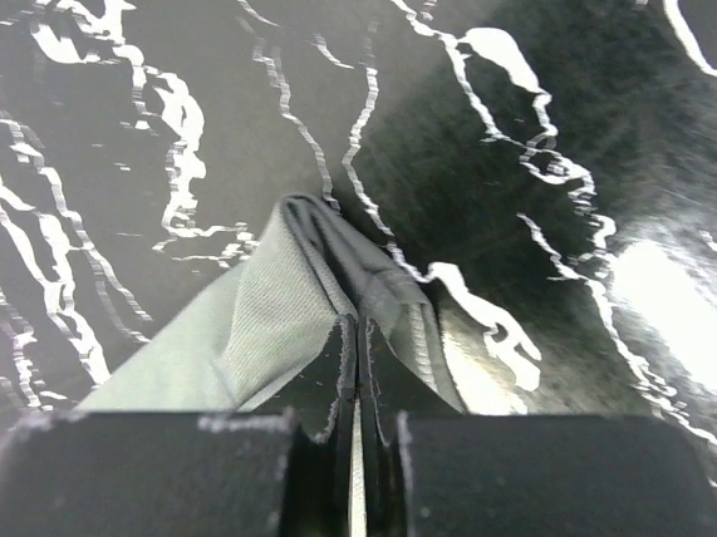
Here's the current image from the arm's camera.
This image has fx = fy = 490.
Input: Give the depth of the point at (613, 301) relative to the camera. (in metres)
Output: 0.15 m.
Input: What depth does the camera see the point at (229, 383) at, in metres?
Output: It's 0.20 m away.
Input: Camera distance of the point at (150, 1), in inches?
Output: About 8 in.
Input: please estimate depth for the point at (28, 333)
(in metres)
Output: Somewhere near 0.28 m.
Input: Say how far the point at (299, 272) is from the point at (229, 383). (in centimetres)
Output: They're about 6 cm apart.
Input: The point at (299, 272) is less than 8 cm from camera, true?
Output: No.
